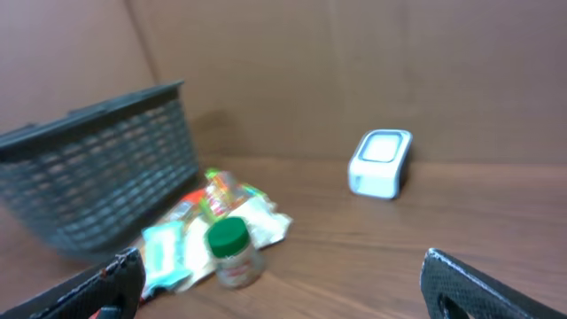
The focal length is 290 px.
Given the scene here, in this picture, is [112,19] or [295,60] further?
[112,19]

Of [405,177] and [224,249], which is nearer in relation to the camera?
[224,249]

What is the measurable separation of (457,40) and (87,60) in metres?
0.983

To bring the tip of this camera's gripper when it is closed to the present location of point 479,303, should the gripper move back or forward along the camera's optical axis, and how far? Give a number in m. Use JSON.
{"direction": "back", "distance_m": 0.027}

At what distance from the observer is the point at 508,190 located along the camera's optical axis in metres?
0.461

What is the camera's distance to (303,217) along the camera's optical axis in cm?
54.0

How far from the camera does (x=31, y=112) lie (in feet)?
2.517

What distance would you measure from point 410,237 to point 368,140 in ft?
0.716

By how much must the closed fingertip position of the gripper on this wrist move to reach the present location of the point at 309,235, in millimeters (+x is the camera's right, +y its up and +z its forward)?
(49, -96, 395)

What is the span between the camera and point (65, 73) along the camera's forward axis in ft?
2.716

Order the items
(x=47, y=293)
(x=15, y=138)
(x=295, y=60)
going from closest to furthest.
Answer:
(x=47, y=293) < (x=15, y=138) < (x=295, y=60)

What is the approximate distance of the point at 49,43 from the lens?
794 millimetres

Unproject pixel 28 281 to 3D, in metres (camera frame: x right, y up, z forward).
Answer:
(-0.515, -0.251, 0.581)

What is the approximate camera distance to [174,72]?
3.108 ft

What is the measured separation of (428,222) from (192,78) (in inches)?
30.53

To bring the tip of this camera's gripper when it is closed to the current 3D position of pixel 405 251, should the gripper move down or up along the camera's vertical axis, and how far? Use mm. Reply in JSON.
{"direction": "down", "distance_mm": 96}

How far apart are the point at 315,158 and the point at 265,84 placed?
0.237 metres

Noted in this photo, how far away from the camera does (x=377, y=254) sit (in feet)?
1.345

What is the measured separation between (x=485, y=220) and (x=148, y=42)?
40.48 inches

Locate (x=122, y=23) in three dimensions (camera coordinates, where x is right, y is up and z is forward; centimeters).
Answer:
(-53.3, 45.4, 95.9)

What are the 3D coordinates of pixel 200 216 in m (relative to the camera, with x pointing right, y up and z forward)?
(-0.157, -0.114, 0.561)

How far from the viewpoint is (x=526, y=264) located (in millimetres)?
338

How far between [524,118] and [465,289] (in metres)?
0.565

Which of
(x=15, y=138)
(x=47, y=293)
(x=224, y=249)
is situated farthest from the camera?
(x=15, y=138)

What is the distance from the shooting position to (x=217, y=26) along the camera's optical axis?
75.9cm

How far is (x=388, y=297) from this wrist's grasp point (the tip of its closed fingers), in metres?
0.312

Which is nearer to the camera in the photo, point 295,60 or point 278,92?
point 295,60
